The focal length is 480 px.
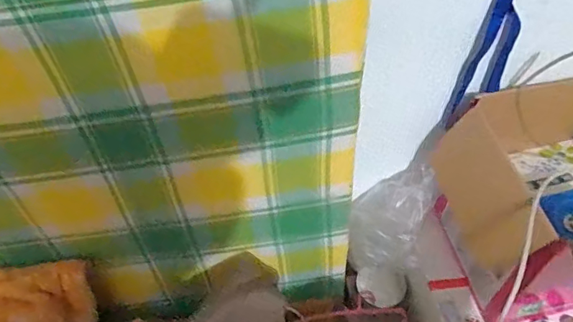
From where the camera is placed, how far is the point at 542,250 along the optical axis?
0.379 m

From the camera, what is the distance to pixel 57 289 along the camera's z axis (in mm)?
477

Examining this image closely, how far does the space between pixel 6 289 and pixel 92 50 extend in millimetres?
284

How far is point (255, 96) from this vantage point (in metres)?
0.365

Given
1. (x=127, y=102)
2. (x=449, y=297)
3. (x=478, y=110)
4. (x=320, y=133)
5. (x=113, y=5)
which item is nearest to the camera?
(x=113, y=5)

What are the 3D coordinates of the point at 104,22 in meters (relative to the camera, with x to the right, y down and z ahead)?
(-0.120, -0.092, 0.315)

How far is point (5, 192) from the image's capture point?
0.418 meters

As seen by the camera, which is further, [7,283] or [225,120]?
[7,283]

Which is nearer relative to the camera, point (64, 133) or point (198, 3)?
point (198, 3)

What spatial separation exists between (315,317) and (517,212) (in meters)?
0.297

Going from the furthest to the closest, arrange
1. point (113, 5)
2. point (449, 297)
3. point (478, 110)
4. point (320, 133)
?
point (449, 297)
point (478, 110)
point (320, 133)
point (113, 5)

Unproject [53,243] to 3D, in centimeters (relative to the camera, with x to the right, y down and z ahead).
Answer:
(-22.5, 8.0, 46.1)

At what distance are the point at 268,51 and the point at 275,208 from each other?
0.172 metres

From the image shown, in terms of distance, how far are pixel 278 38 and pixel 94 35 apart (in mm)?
125

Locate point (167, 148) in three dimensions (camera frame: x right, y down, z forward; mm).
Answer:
(-98, -10, 394)

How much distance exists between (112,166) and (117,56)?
4.15 inches

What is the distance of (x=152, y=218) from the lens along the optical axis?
18.32 inches

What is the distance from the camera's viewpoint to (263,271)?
0.484m

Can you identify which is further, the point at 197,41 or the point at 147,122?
the point at 147,122

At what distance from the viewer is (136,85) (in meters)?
0.354

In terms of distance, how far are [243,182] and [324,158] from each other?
0.253ft

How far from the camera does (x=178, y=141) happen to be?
0.390 m

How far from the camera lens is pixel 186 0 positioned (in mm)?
310
